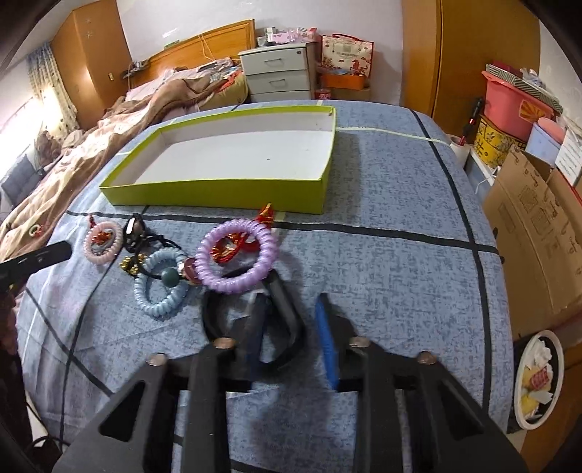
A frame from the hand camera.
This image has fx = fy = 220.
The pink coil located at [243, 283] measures 2.0 inches across.
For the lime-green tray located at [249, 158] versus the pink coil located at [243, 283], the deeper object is the lime-green tray.
